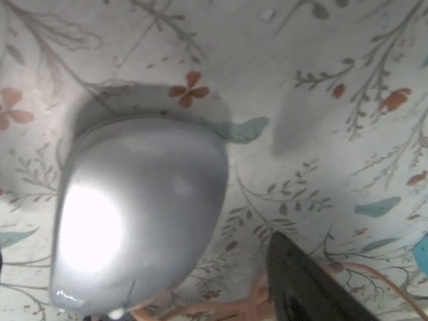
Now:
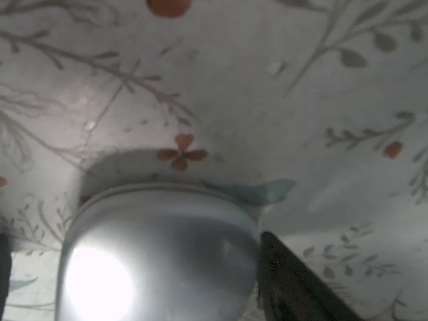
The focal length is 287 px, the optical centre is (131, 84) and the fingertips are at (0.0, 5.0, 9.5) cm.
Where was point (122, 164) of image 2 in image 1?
[139, 100]
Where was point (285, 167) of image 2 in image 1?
[263, 106]
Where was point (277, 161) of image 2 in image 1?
[259, 100]
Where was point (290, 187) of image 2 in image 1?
[265, 125]
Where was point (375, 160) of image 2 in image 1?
[326, 100]
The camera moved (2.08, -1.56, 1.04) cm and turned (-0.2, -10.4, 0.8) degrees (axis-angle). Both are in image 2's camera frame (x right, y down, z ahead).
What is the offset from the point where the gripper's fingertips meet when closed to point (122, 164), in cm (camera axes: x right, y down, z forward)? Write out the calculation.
Same point in image 1: (139, 100)
Lens distortion: small
Without the rotation = (139, 100) rotated by (0.2, 10.4, -0.8) degrees = (192, 99)
Parallax in x = 192 - 122 = 70 px
Pixels from centre = 192 - 131 = 61 px
Depth = (focal length * move right - pixels from centre * move ahead) / parallax = (287 * 2.08 - 61 * 1.04) / 70 = (596.96 - 63.44) / 70 = 533.52 / 70 = 7.6 cm
Right of the camera = (x - centre x) * depth / focal length = (122 - 131) * 7.6 / 287 = -0.2 cm
Down from the camera = (y - centre y) * depth / focal length = (164 - 84) * 7.6 / 287 = 2.1 cm
Offset = (right, down, depth) - fingertips = (-0.2, 2.1, 7.6) - (0.0, 5.0, 9.5) = (-0.2, -2.9, -1.9) cm
If I closed now, would that point be between the fingertips? no
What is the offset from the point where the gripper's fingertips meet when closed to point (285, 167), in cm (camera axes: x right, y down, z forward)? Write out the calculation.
Same point in image 1: (263, 106)
Lens distortion: small
Without the rotation = (263, 106) rotated by (0.2, 10.4, -0.8) degrees = (333, 105)
Parallax in y = 105 - 167 = -62 px
Pixels from centre = 105 - 84 = 21 px
Depth = (focal length * move down - pixels from centre * move ahead) / parallax = (287 * (-1.56) - 21 * 1.04) / (-62) = (-447.72 - 21.84) / (-62) = -469.56 / (-62) = 7.6 cm
Right of the camera ≈ 4.1 cm
Down from the camera ≈ 2.0 cm
Offset = (right, down, depth) - fingertips = (4.1, 2.0, 7.6) - (0.0, 5.0, 9.5) = (4.1, -3.0, -1.9) cm
If I closed now, would that point be between the fingertips? no
